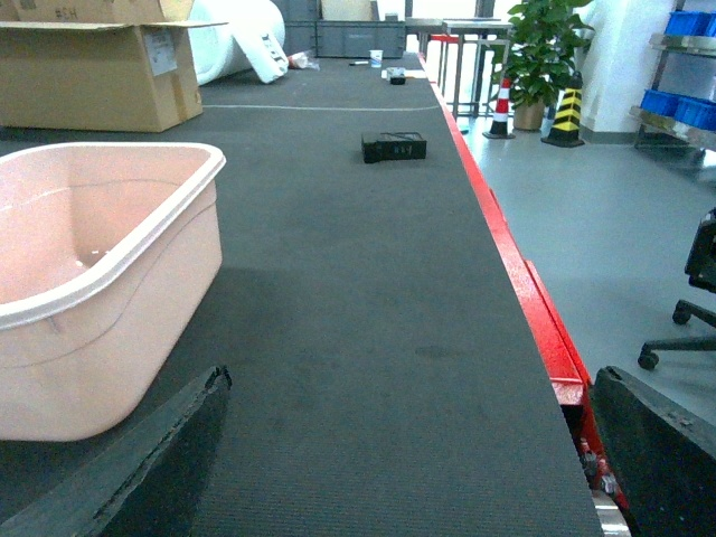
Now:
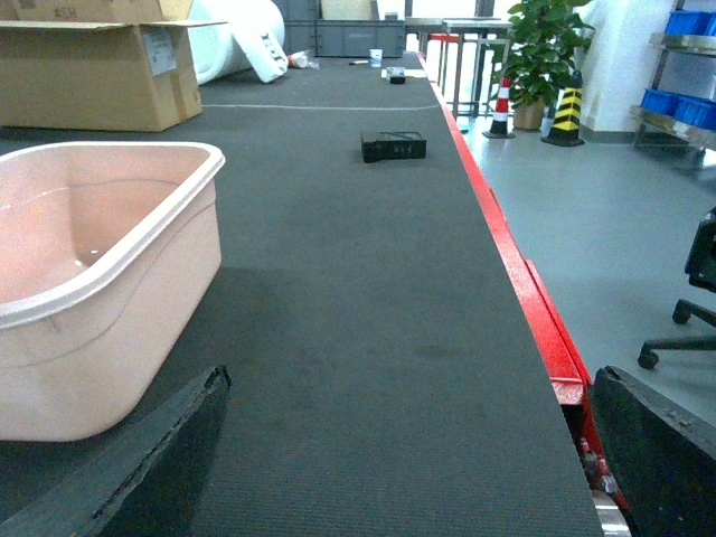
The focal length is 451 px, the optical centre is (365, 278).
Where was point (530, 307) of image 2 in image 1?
[530, 307]
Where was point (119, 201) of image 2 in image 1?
[119, 202]
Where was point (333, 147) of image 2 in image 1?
[334, 147]
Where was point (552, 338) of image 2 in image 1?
[552, 338]
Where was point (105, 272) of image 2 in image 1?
[107, 272]
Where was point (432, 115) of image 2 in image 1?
[432, 116]
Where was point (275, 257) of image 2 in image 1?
[276, 258]
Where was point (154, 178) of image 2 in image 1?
[155, 179]
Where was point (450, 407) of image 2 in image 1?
[450, 407]
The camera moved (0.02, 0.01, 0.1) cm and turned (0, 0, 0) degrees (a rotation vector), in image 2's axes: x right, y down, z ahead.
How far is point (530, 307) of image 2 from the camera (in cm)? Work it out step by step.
Match in image 1: (530, 307)
Lens distortion: small
Corrected for the turn = (530, 307) rotated by (0, 0, 0) degrees = (530, 307)
Disparity in x = 530 - 530 = 0 px, too small to triangulate
Depth ≈ 49.2 cm
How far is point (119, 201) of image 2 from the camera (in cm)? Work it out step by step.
Match in image 1: (119, 202)
Lens distortion: small
Corrected for the turn = (119, 202) rotated by (0, 0, 0) degrees = (119, 202)
Disparity in y = 202 - 201 = 1 px, too small to triangulate
Depth ≈ 52.5 cm
